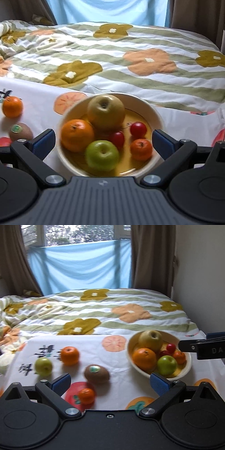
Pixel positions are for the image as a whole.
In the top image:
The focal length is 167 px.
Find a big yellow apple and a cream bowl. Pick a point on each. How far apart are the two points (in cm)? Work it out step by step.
Big yellow apple: pixel (105, 111), depth ≈ 28.6 cm
Cream bowl: pixel (156, 114), depth ≈ 30.4 cm
Gap in the image plane ≈ 9.7 cm
Depth gap = 30.4 - 28.6 = 1.8 cm
Total distance = √(gap in the image plane² + depth gap²) = √(9.7² + 1.8²) = 9.9 cm
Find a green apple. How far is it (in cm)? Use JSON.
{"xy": [102, 155], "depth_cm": 23.2}
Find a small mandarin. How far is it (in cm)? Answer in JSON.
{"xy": [141, 149], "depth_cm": 25.0}
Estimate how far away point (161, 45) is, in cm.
94.0
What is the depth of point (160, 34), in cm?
103.8
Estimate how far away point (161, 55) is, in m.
0.866
